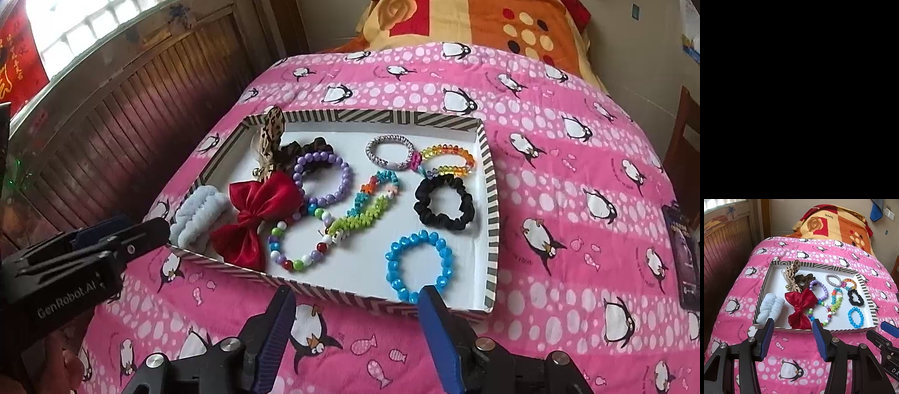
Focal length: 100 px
Query: Which of the point at column 715, row 261 or the pink penguin bedspread @ column 826, row 254 is the shorter distance from the camera?
Result: Looks like the point at column 715, row 261.
Query: how about the point at column 826, row 298, is it farther than 40 centimetres from the camera
Result: No
Query: How long would a straight line from the point at column 765, row 232 to the pink penguin bedspread @ column 826, row 254 be?
Result: Best guess: 52.5 centimetres.
